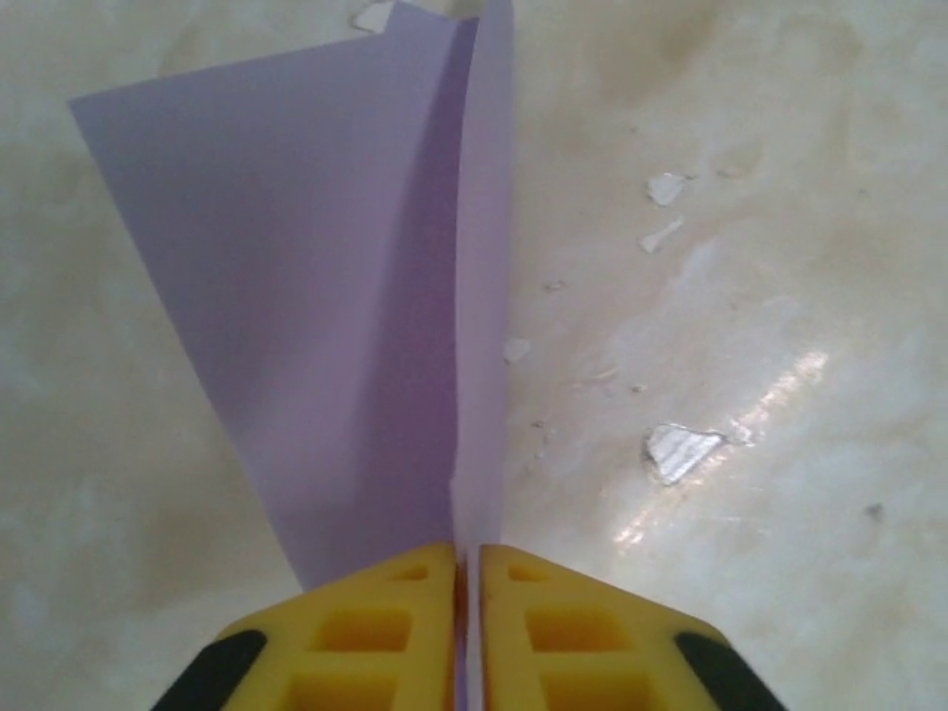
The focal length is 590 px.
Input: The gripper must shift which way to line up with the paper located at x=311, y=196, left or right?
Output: Confirmed: left.
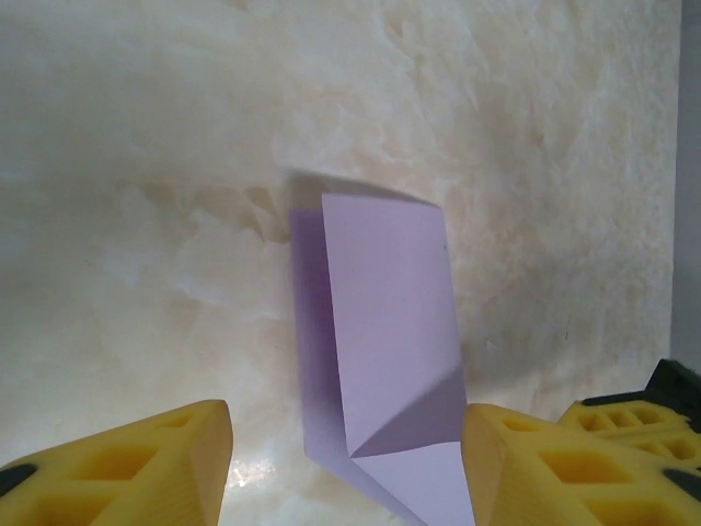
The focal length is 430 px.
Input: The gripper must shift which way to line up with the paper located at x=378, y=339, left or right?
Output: Confirmed: right.
